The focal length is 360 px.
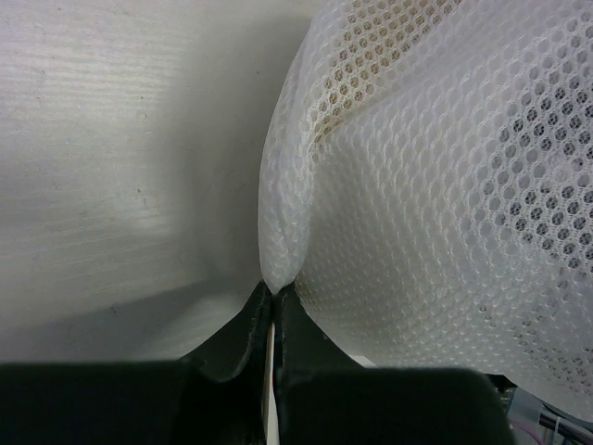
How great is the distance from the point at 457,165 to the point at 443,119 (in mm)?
13

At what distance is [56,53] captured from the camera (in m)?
0.105

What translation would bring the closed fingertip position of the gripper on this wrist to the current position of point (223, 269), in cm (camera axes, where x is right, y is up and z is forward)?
(-2.6, 0.5, 0.9)

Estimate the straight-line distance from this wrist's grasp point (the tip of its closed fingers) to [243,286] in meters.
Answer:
0.027

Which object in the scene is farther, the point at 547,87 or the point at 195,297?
the point at 195,297

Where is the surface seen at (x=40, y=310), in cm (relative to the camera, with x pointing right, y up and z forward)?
(-8.3, -2.7, 11.3)

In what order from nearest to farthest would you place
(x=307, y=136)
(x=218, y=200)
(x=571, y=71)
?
(x=571, y=71)
(x=307, y=136)
(x=218, y=200)

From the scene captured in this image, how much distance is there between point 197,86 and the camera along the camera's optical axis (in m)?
0.135

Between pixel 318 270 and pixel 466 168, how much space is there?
2.45 inches

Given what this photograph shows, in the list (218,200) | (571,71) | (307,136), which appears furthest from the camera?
(218,200)

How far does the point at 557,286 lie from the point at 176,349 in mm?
136

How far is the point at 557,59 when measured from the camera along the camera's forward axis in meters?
0.088

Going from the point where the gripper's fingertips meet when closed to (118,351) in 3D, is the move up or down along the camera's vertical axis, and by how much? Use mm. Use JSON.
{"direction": "down", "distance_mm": 22}

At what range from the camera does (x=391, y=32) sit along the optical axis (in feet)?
0.373

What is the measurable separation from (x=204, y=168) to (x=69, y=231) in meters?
0.052

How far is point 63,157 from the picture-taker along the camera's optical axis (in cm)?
11.0

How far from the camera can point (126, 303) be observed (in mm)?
131

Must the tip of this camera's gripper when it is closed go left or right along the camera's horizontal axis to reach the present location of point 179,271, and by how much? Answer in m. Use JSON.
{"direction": "left", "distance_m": 0.041}

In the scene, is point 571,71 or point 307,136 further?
point 307,136

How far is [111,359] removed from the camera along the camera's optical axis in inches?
5.16

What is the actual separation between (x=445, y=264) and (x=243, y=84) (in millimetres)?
105

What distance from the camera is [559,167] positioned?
0.088m

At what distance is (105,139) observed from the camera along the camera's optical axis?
4.61 inches

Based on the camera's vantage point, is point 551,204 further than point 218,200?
No

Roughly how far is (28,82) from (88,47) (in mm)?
20

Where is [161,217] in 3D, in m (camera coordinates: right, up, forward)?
(-0.053, 0.003, 0.135)

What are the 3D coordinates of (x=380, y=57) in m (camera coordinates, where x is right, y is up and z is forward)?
(0.024, 0.053, 0.113)
